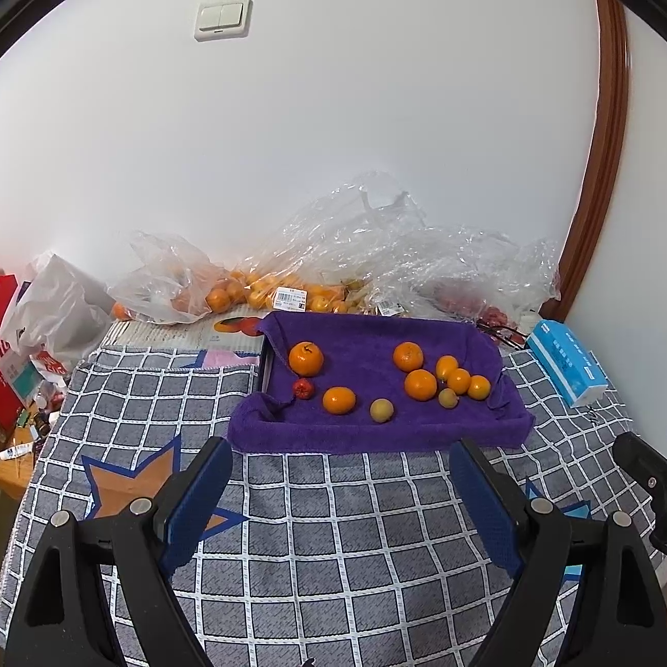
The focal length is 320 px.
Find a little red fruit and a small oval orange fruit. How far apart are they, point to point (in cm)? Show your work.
Little red fruit: at (301, 388), depth ≈ 36.0 cm
Small oval orange fruit: at (418, 385), depth ≈ 37.7 cm
Gap across the image ≈ 14.0 cm
Depth gap = 37.7 - 36.0 = 1.7 cm
Distance = √(gap across the image² + depth gap²) = √(14.0² + 1.7²) = 14.1 cm
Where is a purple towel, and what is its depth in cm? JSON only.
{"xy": [270, 422], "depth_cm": 30.1}
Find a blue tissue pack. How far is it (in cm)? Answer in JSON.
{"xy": [575, 373], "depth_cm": 38.9}
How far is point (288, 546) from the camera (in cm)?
23.5
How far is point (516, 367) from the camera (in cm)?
46.3
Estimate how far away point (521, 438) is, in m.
0.338
